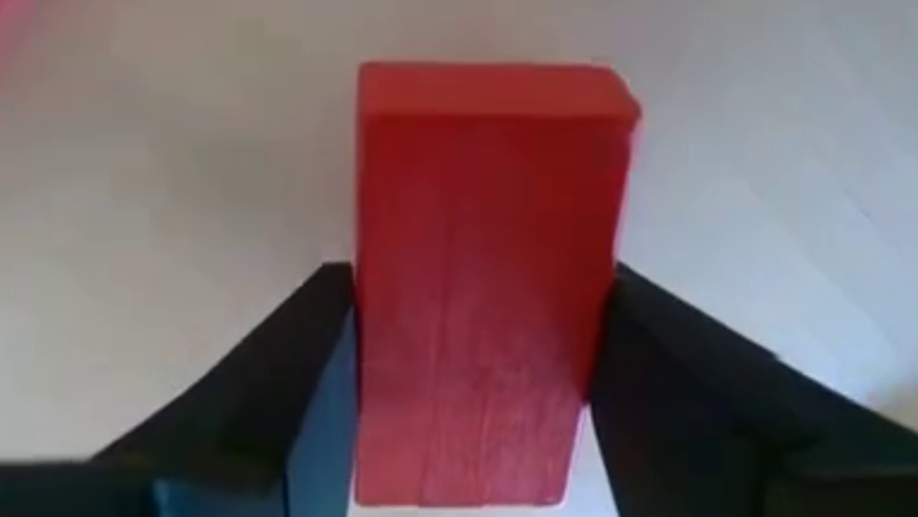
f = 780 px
Width-wise, the red block comes in at 29 millimeters.
